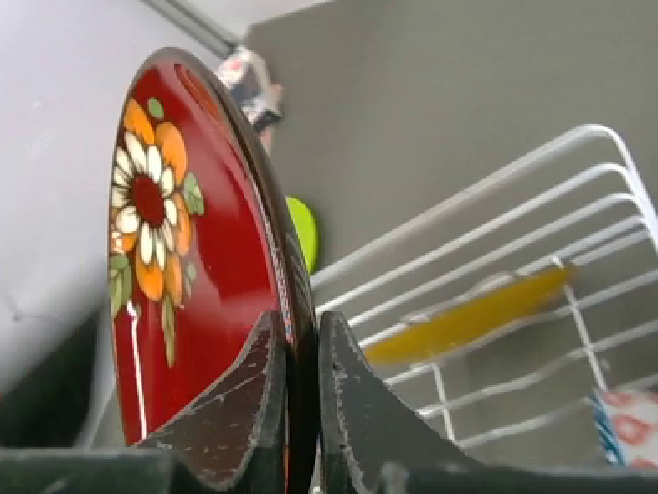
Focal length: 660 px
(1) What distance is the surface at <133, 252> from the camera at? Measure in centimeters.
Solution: 22.7 cm.
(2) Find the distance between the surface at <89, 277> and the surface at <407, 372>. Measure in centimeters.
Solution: 52.5 cm.
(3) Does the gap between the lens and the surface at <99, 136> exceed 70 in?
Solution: Nope.
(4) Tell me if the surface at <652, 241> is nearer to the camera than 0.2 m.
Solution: Nope.
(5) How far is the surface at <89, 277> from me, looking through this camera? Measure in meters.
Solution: 0.878 m.
